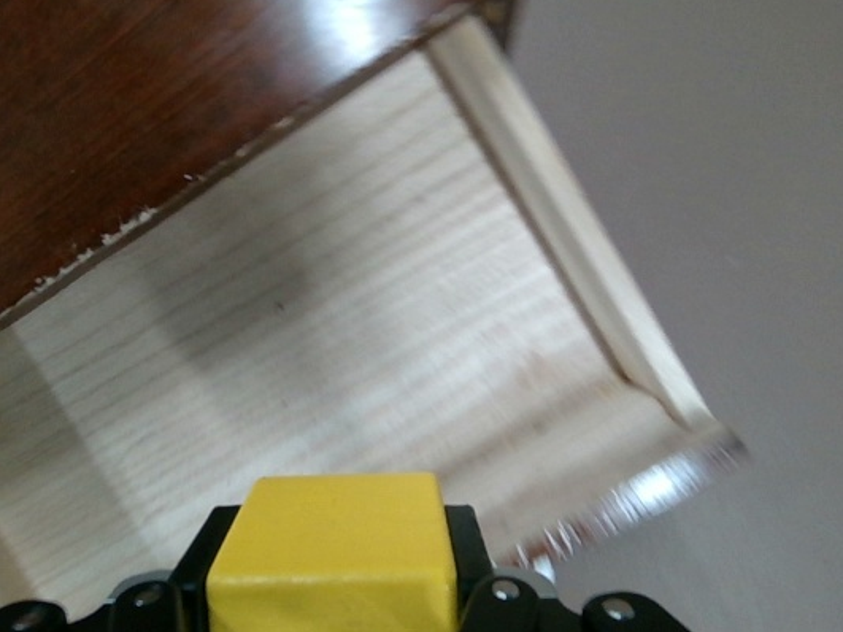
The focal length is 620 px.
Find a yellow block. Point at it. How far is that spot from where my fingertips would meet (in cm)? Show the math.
Where the fingertips would meet: pixel (342, 534), depth ≈ 16.4 cm
Yellow block: pixel (332, 585), depth ≈ 12.0 cm
Forward = object depth - fingertip depth = 12.0 - 16.4 = -4.4 cm
Right of the fingertips ≈ 0.1 cm
Down from the fingertips ≈ -0.6 cm
Total distance = √(forward² + right² + down²) = √((-4.4)² + 0.1² + (-0.6)²) = 4.4 cm
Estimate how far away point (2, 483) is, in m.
0.301
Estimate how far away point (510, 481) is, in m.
0.252
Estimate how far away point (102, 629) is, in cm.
11.1
